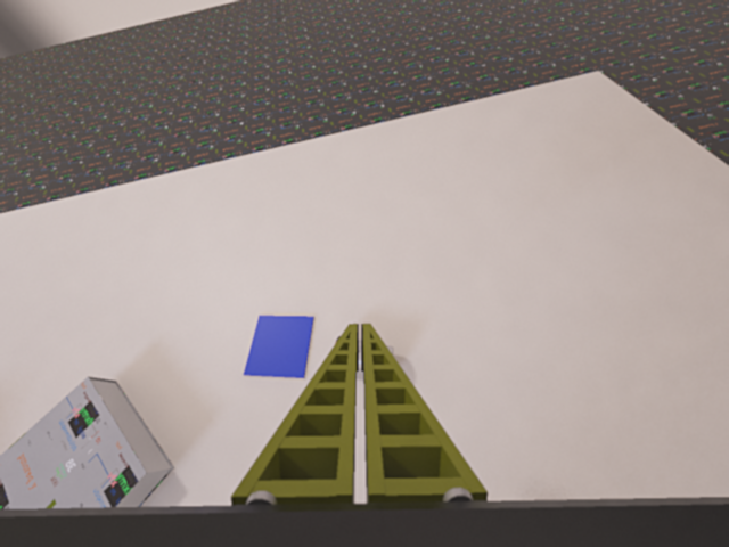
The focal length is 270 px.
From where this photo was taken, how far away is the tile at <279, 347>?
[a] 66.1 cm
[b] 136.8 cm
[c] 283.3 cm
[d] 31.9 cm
[d] 31.9 cm
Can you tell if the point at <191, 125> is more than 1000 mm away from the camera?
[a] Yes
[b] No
[a] Yes
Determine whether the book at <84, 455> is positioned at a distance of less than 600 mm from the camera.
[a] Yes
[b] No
[a] Yes
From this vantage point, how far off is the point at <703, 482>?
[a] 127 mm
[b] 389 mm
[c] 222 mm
[c] 222 mm
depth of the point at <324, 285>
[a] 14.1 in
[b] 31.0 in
[a] 14.1 in
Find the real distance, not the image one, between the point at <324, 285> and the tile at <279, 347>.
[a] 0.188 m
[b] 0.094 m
[b] 0.094 m
